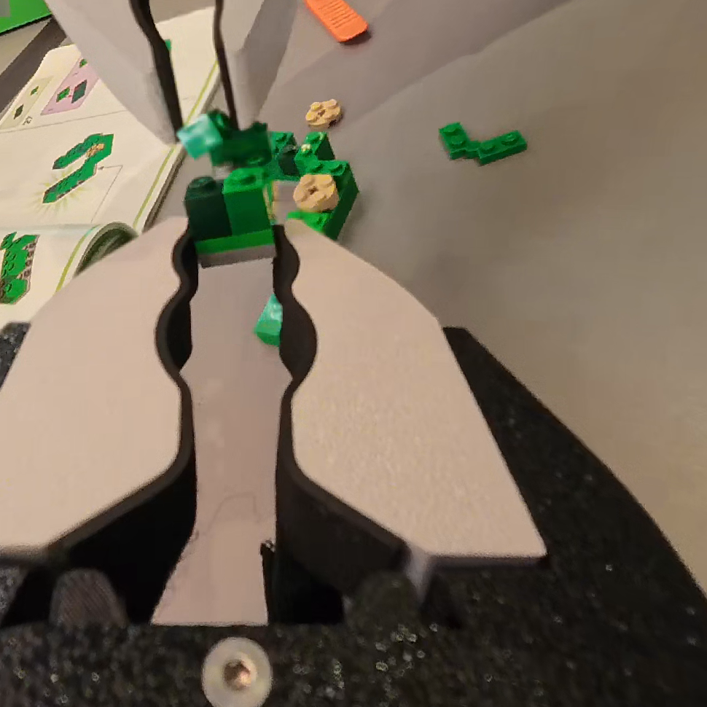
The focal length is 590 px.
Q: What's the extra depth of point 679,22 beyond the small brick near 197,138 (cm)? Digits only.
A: 10.4
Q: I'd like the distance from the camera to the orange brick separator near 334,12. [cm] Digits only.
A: 29.6
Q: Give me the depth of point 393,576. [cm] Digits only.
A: 6.6
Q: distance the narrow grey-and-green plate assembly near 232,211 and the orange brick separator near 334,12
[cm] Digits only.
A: 24.3
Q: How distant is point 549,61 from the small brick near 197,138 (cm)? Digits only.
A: 17.3
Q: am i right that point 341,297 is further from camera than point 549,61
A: no
